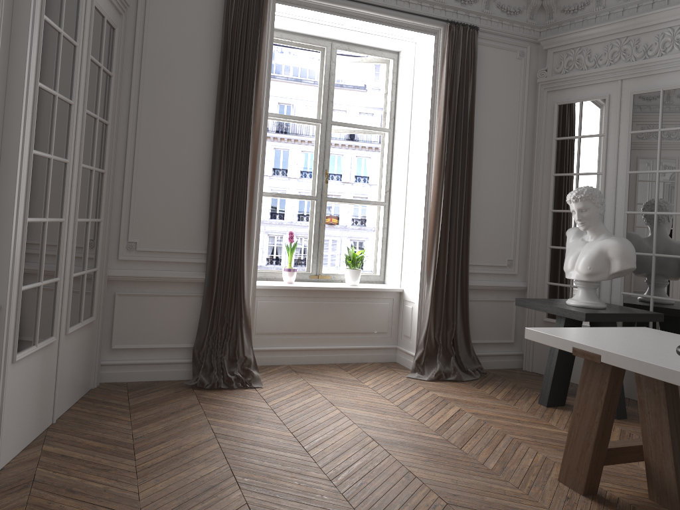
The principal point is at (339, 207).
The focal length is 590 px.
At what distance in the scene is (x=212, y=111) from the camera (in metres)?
4.56

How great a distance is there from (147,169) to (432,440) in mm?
2747

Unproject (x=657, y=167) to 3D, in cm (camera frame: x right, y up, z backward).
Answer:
(253, 32, -468)

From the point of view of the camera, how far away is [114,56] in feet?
13.3

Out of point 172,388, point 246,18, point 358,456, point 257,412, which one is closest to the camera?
point 358,456

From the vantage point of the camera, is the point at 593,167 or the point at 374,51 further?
the point at 374,51

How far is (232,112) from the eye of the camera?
4.53 metres

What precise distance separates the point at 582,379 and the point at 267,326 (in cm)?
283

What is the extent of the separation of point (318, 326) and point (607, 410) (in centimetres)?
284

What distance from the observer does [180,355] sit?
4.46 m

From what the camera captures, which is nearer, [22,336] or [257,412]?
[22,336]

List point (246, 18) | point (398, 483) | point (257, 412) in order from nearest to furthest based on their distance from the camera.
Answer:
point (398, 483), point (257, 412), point (246, 18)

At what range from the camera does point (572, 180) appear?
208 inches

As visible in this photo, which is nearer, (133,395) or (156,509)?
(156,509)

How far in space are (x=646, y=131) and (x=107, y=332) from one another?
448cm

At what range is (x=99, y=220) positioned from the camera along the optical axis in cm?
396

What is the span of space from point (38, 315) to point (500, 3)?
465 cm

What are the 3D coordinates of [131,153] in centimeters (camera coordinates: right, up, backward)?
(-154, 40, -434)

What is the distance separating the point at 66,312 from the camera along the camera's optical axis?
347 cm

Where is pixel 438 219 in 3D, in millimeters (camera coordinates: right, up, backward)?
(861, -106, -5126)

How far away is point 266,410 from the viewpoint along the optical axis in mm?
3865

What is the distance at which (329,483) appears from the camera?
283 centimetres

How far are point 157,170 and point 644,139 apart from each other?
153 inches
